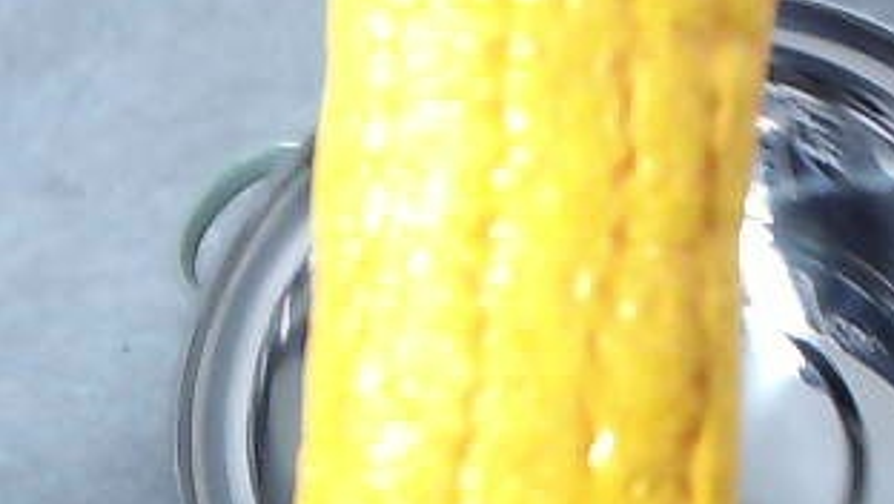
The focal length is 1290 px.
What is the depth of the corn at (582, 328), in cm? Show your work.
True size ≈ 3.3 cm
Endpoints: (311, 315), (740, 337)
Apparent size = sqrt((740 - 311)^2 + (337 - 315)^2) = 430 px
Distance from the camera = focal length * true size / apparent size = 1290 * 3.3 / 430 = 9.9 cm
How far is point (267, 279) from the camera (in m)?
0.39
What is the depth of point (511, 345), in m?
0.09
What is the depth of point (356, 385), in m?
0.10
